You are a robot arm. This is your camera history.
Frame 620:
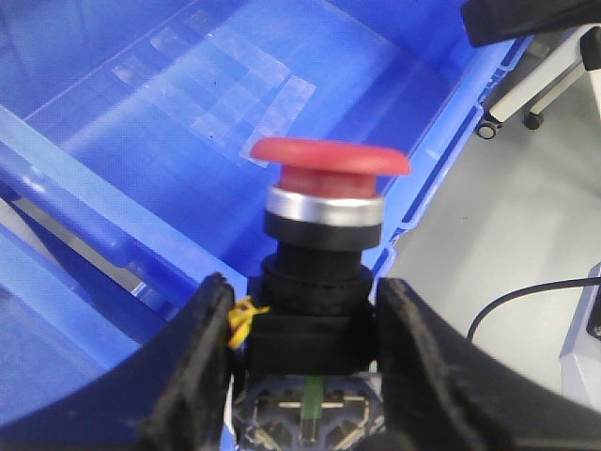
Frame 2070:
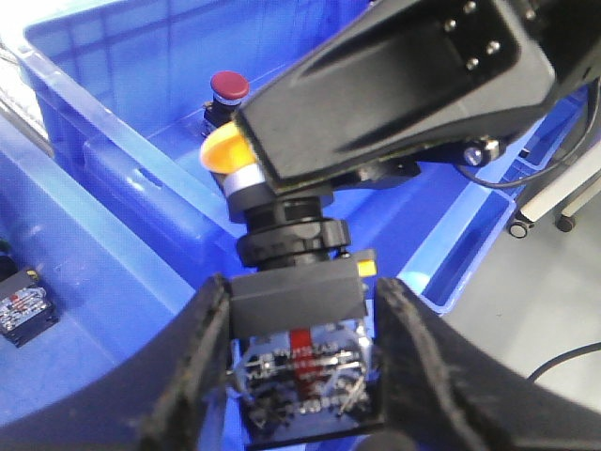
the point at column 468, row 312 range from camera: 139.7 centimetres
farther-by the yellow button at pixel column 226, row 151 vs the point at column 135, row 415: 5.5 centimetres
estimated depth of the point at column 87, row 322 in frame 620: 19.9 centimetres
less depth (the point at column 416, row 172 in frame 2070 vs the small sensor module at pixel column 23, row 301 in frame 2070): The point at column 416, row 172 in frame 2070
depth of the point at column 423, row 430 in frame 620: 8.1 centimetres
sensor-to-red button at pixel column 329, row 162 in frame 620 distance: 10.0 centimetres
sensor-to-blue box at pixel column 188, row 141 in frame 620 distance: 44.1 centimetres
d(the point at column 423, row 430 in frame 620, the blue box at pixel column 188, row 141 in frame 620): 39.6 centimetres
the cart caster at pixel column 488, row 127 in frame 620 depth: 162.6 centimetres
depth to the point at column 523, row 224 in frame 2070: 162.8 centimetres
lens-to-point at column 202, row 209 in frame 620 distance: 40.9 centimetres
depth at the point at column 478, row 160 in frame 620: 157.7 centimetres
